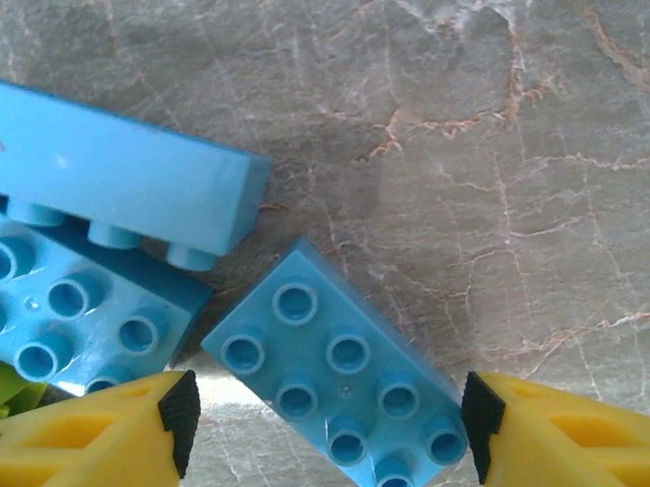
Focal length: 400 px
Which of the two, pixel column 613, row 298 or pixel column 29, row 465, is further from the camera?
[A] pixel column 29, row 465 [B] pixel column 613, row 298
[B]
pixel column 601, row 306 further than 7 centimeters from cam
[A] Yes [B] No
[A]
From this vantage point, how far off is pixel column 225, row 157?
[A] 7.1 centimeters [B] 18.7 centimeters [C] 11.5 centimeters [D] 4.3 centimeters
[A]
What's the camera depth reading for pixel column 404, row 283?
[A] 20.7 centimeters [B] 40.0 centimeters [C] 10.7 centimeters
[C]
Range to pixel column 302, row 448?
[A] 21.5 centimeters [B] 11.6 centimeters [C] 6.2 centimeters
[B]
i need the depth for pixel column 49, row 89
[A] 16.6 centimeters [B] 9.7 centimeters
[B]
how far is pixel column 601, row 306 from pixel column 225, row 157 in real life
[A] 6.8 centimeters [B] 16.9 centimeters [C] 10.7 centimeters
[C]
